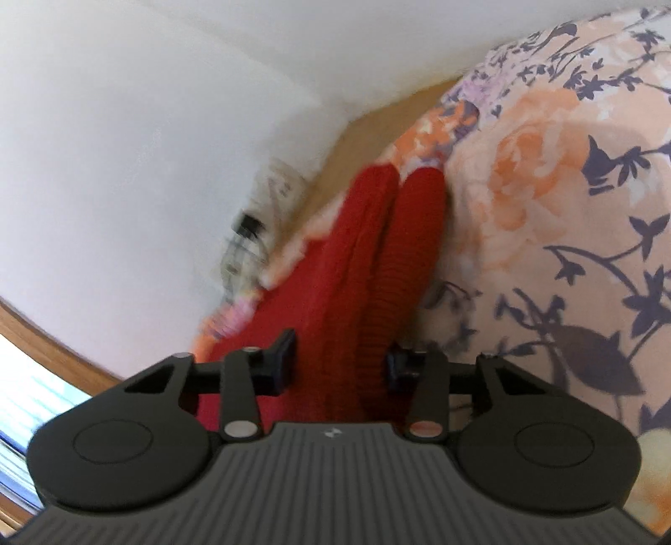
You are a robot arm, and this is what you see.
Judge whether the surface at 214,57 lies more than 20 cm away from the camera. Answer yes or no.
yes
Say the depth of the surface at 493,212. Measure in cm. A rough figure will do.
About 15 cm.
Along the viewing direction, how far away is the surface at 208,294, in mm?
I'd say 601 mm.
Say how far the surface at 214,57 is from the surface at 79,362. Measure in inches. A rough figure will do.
29 in or so.
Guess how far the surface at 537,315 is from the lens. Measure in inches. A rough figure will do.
The camera is 4 in from the surface at 537,315.
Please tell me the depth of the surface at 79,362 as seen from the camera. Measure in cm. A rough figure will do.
It's roughly 52 cm from the lens.
